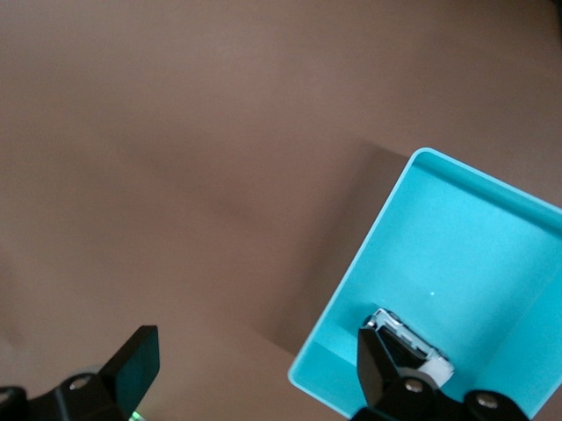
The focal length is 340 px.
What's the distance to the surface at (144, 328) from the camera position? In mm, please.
The surface at (144, 328) sits about 144 millimetres away.
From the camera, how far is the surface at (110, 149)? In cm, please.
54 centimetres, roughly.
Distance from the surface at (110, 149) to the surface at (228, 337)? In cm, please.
Best guess: 36 centimetres.
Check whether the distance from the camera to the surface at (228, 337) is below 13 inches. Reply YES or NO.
NO
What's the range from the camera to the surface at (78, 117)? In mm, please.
549 millimetres.
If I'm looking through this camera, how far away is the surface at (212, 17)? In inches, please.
Close to 19 inches.
